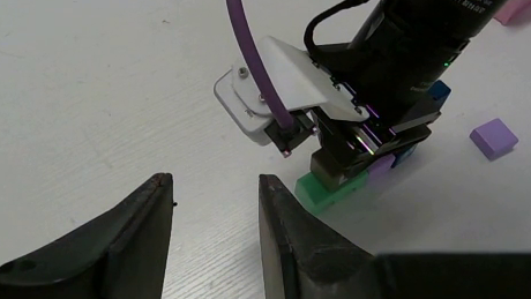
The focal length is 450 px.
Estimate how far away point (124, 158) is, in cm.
46.0
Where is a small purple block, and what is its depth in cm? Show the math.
Position in the image: (494, 139)
Opposite edges: (482, 126), (507, 153)
Size in pixels = √((507 - 482)² + (153 - 126)²) = 37 px
Physical size ≈ 3.4 cm
Depth = focal length × physical size / size in pixels = 450 × 3.4 / 37 = 41.4 cm
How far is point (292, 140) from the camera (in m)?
0.243
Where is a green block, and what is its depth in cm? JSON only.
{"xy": [312, 194], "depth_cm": 39.8}
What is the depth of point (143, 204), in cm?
11.2
